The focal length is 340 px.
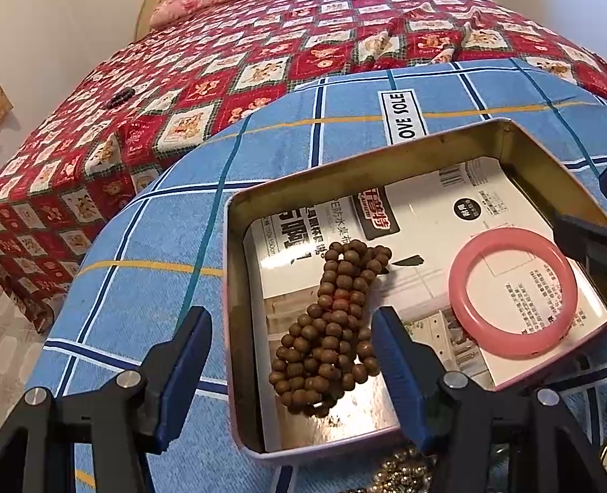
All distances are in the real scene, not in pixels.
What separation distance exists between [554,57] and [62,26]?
2.813 metres

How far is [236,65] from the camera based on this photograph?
0.496 meters

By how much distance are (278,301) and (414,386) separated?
0.416 ft

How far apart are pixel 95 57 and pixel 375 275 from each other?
9.357 feet

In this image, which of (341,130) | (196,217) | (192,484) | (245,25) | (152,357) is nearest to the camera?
(152,357)

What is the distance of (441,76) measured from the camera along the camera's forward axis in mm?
305

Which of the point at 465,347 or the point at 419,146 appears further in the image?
the point at 419,146

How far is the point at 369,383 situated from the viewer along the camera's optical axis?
154mm

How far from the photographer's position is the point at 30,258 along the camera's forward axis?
2.246 ft

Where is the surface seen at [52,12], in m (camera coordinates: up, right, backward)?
(1.650, -1.801, -1.453)

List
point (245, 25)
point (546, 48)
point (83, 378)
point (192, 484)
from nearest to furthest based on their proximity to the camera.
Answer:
point (192, 484) < point (83, 378) < point (546, 48) < point (245, 25)

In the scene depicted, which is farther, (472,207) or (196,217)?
(196,217)

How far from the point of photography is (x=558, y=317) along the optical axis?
0.140 meters

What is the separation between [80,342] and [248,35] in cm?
78.9

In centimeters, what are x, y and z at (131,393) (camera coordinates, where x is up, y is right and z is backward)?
(-3.6, -4.1, -6.8)

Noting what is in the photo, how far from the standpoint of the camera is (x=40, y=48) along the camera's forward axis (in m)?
1.445

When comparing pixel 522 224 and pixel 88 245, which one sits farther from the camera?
pixel 88 245

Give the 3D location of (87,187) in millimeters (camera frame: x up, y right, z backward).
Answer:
(95, -370, -485)

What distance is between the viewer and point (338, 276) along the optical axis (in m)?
0.168

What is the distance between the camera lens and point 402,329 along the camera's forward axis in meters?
0.101

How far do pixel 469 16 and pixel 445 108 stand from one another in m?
0.373

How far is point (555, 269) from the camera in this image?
155 mm

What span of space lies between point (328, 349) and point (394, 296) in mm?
55
